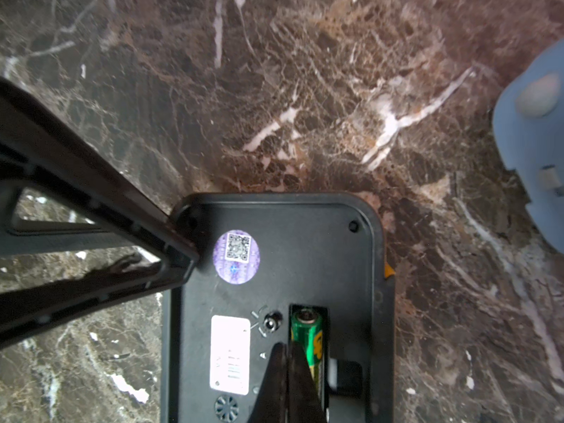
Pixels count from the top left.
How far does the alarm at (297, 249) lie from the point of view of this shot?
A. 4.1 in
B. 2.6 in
A
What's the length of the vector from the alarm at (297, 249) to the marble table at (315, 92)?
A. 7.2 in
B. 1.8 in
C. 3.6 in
C
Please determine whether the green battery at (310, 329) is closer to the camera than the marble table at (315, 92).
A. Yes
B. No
A
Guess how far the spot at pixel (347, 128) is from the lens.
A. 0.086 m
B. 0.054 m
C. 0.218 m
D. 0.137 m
D
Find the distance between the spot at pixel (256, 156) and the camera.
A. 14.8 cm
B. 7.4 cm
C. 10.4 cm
A
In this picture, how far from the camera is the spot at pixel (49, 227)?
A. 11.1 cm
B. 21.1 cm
A
